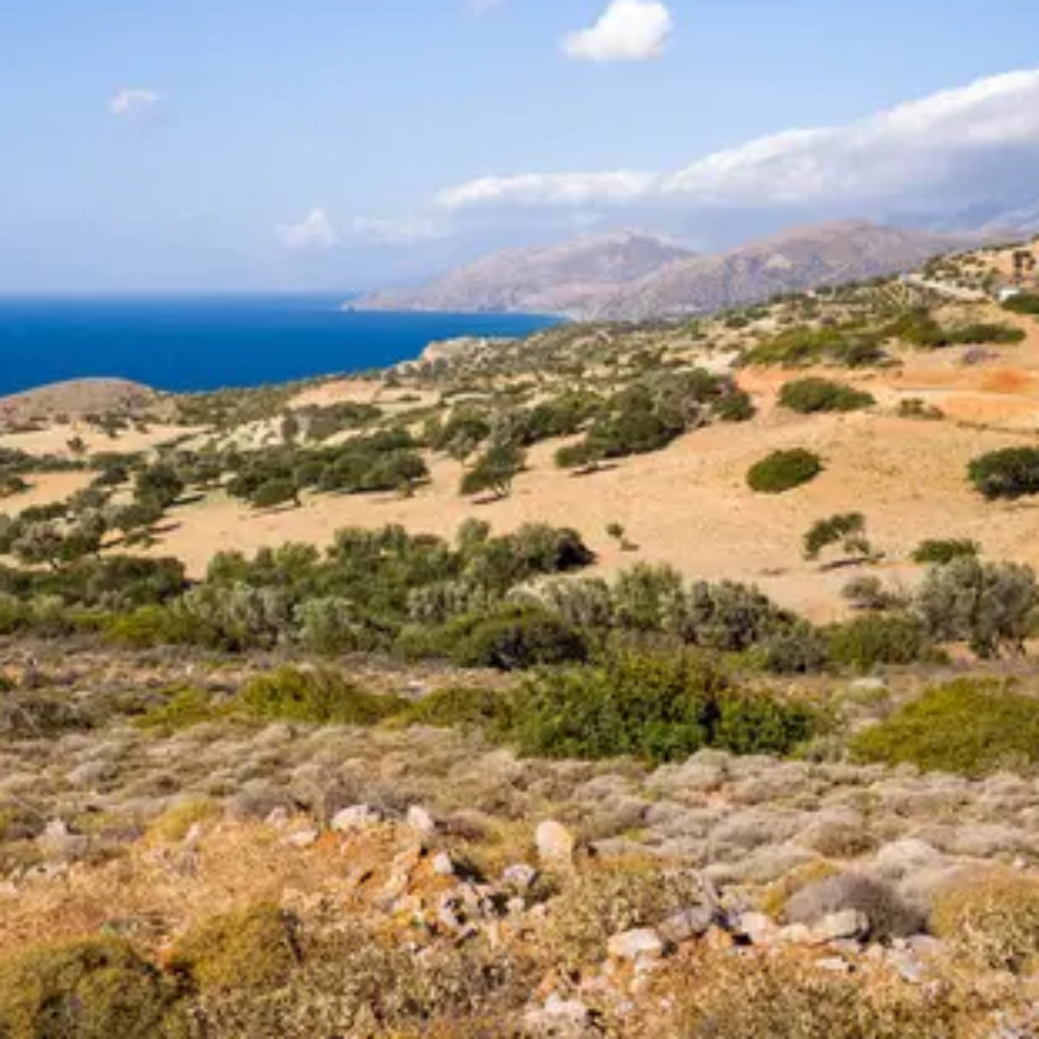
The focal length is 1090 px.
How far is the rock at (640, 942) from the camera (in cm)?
675.0
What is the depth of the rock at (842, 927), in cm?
675.0
